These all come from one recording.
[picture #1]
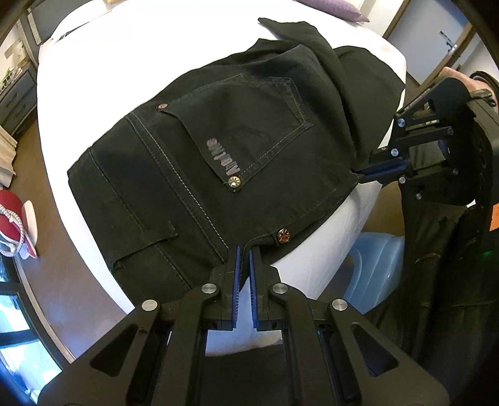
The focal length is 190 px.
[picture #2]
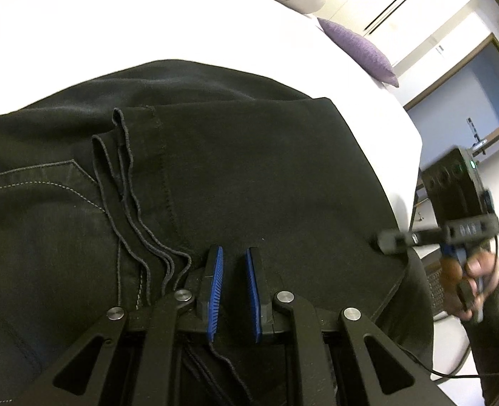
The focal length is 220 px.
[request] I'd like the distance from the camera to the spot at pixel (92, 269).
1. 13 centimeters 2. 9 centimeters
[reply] 2. 9 centimeters
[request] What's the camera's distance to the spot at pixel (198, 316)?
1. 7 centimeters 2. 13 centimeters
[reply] 1. 7 centimeters
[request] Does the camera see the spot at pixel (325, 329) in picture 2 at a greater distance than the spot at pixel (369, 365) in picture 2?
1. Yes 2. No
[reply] 1. Yes
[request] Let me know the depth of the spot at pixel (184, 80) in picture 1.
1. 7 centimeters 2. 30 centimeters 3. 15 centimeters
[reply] 3. 15 centimeters
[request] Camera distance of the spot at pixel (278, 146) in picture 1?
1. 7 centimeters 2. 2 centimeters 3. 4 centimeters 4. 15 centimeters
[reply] 4. 15 centimeters
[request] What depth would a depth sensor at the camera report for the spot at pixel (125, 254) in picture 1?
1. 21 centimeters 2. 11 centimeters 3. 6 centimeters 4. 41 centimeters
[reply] 2. 11 centimeters
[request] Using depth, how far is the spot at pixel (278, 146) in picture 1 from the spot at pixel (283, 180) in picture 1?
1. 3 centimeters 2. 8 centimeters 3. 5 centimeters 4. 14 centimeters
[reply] 1. 3 centimeters
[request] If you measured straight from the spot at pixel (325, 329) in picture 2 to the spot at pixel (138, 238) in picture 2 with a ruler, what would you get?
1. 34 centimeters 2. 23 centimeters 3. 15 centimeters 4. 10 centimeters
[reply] 4. 10 centimeters
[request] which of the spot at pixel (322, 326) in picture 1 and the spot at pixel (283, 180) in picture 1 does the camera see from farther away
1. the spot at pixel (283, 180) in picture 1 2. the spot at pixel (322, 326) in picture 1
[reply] 1. the spot at pixel (283, 180) in picture 1
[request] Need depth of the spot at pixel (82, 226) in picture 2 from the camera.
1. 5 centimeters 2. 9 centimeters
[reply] 2. 9 centimeters
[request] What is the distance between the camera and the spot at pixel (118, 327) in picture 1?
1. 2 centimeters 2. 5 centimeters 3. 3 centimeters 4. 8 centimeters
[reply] 2. 5 centimeters
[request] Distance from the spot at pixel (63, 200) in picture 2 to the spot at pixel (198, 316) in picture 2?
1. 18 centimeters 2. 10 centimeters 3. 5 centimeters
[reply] 2. 10 centimeters
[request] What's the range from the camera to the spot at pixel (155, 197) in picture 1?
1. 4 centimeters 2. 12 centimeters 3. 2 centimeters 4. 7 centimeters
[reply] 2. 12 centimeters
